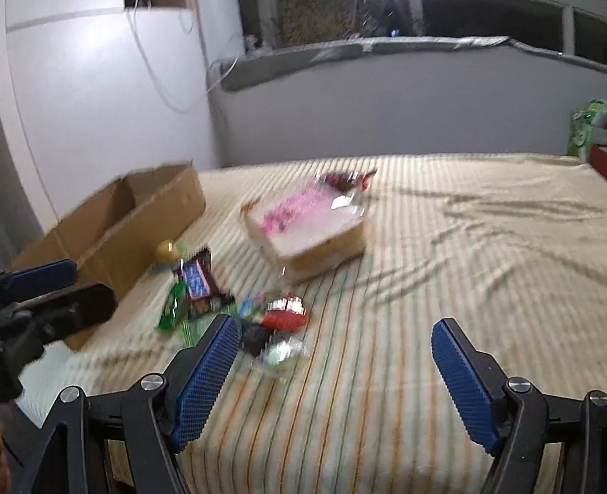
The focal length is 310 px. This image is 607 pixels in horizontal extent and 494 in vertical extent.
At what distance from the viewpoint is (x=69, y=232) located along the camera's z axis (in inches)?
13.03

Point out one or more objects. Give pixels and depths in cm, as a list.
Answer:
- counter [457,273]: 21.5 cm

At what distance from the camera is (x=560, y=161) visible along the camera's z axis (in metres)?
0.33

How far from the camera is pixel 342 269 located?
247mm

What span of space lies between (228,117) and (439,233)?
78.6cm

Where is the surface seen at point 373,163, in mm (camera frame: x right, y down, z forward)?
(97, -118, 416)

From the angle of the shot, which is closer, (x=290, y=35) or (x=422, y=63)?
(x=422, y=63)

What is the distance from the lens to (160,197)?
11.90 inches

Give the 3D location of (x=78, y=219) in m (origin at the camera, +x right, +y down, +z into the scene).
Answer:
(-0.315, -0.035, 0.346)

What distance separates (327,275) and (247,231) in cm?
11.5

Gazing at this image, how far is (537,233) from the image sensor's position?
230mm

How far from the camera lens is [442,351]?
0.09m

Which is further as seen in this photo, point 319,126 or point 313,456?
point 319,126

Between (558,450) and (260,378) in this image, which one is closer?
(558,450)

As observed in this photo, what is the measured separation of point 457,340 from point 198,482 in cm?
15.7

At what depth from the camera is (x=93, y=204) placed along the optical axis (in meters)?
0.37

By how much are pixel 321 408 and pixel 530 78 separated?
0.92 m

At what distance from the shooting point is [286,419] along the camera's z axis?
0.499 feet
